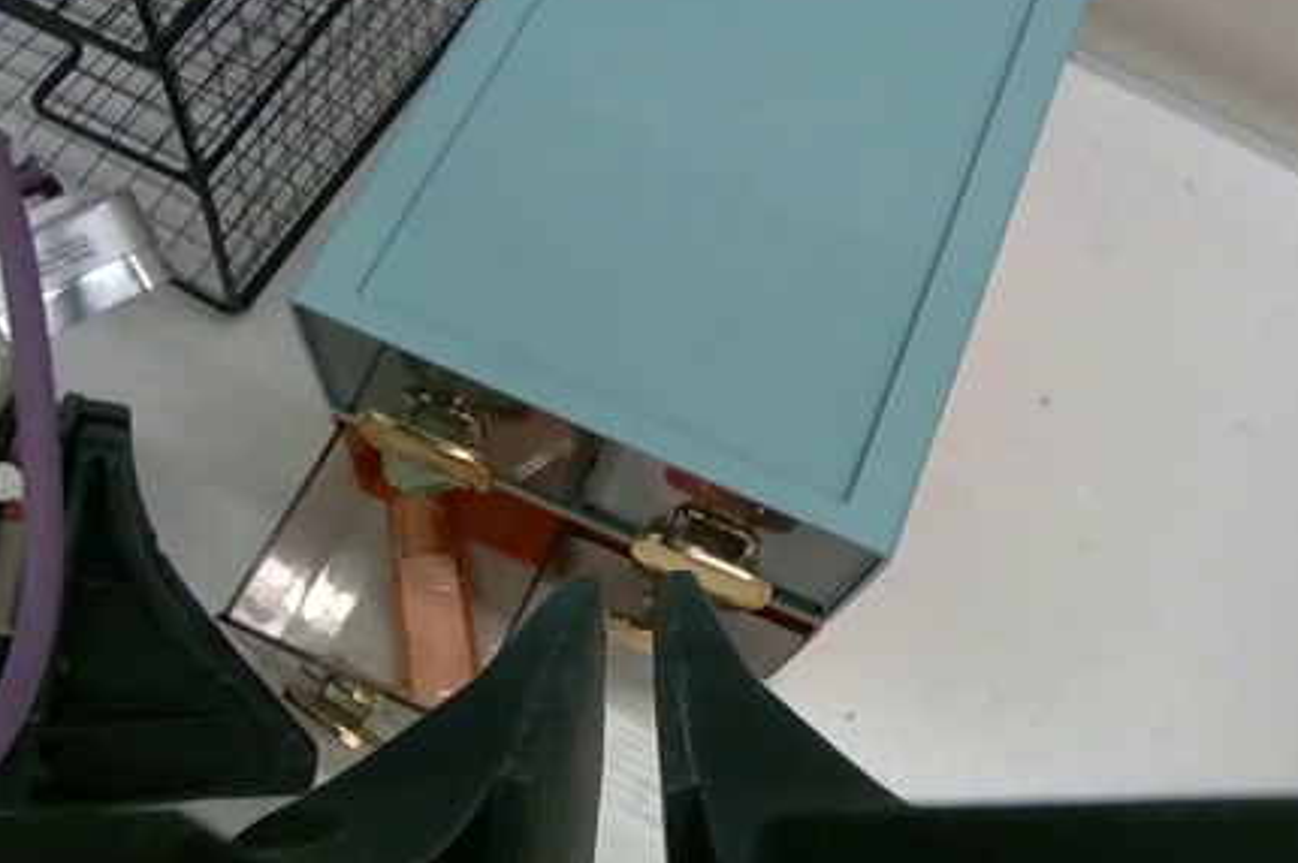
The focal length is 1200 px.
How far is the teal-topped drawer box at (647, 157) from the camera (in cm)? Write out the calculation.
Actual size ≈ 16.1 cm
Edge pixels: (434, 72), (984, 292)
Apparent size = √((984 − 434)² + (292 − 72)²) = 592 px
Distance from the camera = focal length × actual size / apparent size = 1200 × 16.1 / 592 = 32.6 cm
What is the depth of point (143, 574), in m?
0.31
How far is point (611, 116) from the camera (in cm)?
32.9
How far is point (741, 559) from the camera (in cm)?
31.5
